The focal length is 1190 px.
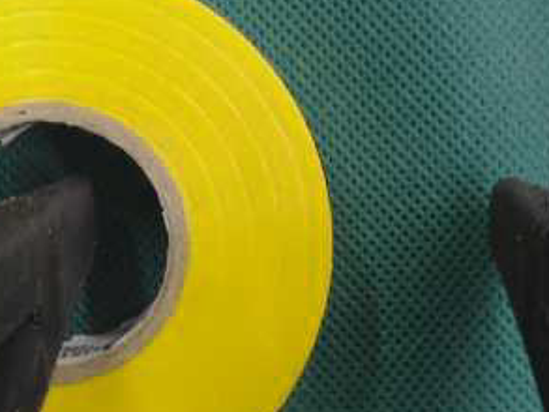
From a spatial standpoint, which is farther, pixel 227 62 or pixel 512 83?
pixel 512 83

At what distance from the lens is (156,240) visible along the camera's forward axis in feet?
0.556

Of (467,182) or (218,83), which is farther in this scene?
(467,182)

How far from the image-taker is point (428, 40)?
169 mm

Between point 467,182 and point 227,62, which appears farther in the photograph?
point 467,182

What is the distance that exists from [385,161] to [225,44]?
3.4 centimetres

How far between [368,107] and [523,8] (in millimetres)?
26

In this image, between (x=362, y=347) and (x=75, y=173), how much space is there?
48 mm

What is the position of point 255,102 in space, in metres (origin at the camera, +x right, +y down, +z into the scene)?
(-0.002, -0.013, 0.150)

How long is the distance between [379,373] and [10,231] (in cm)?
6.2

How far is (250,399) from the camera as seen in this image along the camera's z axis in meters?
0.152

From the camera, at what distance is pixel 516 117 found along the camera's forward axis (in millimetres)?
170

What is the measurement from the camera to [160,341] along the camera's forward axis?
152 mm

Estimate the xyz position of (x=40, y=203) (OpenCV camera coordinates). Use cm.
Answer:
(-2.9, 0.0, 14.8)

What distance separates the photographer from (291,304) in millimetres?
152

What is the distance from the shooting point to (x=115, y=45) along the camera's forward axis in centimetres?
14.9

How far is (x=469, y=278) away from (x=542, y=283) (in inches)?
1.18

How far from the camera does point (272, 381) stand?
152 mm

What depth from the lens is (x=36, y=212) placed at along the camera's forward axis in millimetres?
144

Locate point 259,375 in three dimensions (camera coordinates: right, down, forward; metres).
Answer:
(-0.002, 0.021, 0.152)
